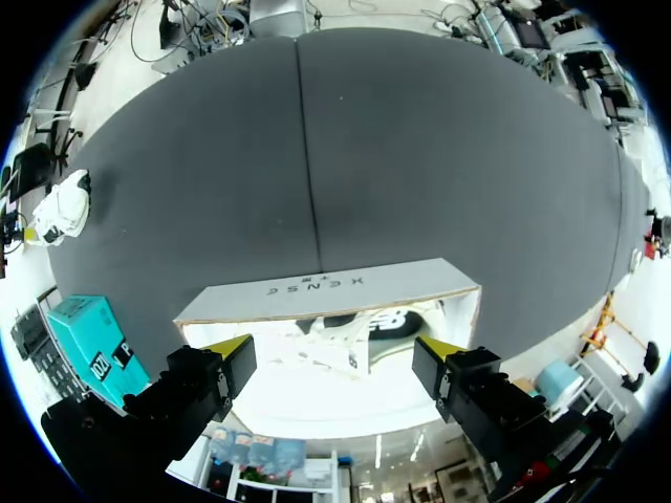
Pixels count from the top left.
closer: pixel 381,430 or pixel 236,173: pixel 236,173
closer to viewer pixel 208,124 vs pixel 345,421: pixel 208,124
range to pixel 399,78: 22.4 cm
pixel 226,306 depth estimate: 24.6 cm
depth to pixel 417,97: 23.4 cm
